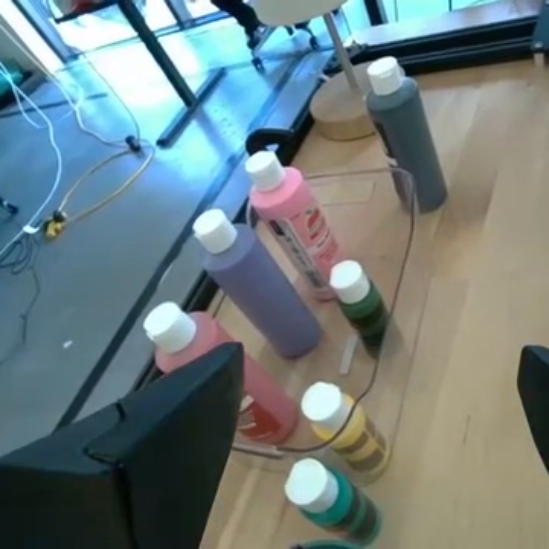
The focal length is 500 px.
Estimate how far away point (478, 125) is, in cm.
59.1
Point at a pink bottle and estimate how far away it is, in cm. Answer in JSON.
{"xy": [284, 200], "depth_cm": 40.5}
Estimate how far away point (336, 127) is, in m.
0.667
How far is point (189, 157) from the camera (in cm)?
265.3
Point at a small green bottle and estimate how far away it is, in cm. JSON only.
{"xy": [357, 296], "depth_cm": 37.7}
